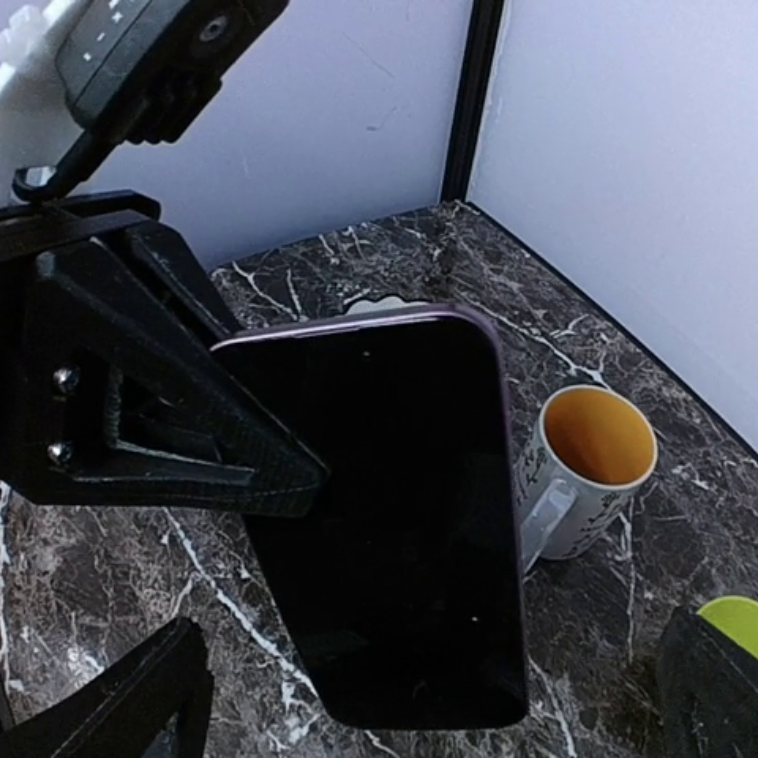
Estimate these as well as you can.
Question: The gripper needs to line up with the phone seen at (397,583); what side-to-side move does that take?
Answer: Left: 1.0 centimeters

Question: What's the along-axis gap between the gripper tips and the phone seen at (397,583)?
Answer: Around 3.7 centimeters

